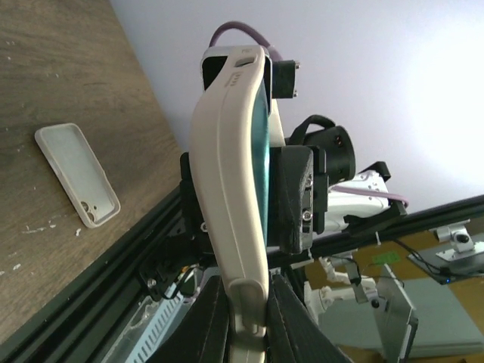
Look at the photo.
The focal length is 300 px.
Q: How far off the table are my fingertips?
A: ~11.9 in
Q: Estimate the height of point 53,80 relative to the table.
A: ~0.0 in
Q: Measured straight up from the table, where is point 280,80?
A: ~12.9 in
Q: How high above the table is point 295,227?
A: ~12.5 in
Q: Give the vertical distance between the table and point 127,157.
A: ~0.0 in
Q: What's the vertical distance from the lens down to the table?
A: ~13.5 in
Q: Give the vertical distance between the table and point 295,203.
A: ~12.6 in
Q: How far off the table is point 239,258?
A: ~12.4 in
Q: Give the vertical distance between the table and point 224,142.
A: ~12.7 in
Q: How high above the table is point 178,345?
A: ~12.0 in
